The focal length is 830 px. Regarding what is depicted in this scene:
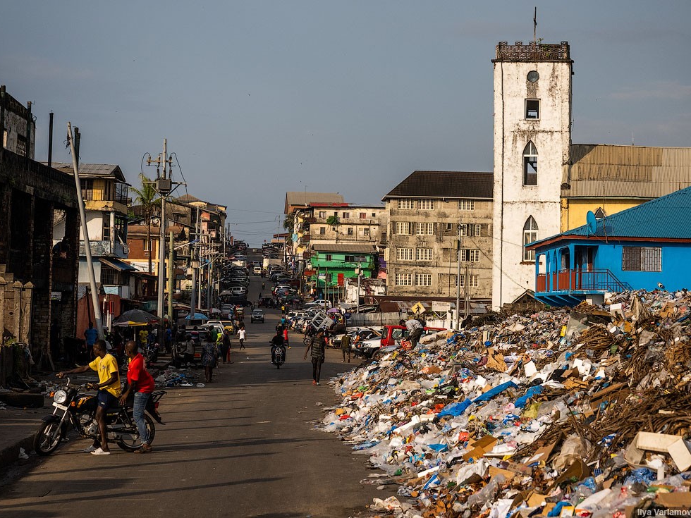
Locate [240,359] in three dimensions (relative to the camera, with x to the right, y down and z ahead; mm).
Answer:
(-5263, 5001, 41575)

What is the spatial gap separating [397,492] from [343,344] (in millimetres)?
32040

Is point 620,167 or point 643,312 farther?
point 620,167

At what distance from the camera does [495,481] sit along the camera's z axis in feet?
30.1

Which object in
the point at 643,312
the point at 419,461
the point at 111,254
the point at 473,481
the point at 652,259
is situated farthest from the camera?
the point at 111,254

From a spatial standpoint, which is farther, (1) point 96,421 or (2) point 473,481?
(1) point 96,421

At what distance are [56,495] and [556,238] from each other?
120ft

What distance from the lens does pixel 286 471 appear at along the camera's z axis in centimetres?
1197

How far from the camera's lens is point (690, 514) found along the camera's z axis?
6.51 m

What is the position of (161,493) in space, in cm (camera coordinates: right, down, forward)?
(-226, 289, 1027)

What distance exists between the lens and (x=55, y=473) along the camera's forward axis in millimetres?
11595

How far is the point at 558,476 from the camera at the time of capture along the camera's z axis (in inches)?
332

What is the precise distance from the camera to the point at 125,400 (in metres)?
13.4

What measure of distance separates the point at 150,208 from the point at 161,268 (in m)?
31.3

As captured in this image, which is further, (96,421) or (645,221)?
(645,221)

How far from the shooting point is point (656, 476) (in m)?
7.70

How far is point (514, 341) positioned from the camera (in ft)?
63.1

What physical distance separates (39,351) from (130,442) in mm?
16386

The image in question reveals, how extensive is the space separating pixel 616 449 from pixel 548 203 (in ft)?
180

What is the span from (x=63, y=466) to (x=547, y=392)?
721cm

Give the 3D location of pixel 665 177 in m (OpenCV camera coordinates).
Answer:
(23.74, -6.06, 61.25)

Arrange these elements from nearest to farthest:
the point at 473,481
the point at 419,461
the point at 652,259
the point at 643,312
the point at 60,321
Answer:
1. the point at 473,481
2. the point at 419,461
3. the point at 643,312
4. the point at 60,321
5. the point at 652,259

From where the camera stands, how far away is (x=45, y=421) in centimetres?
1307
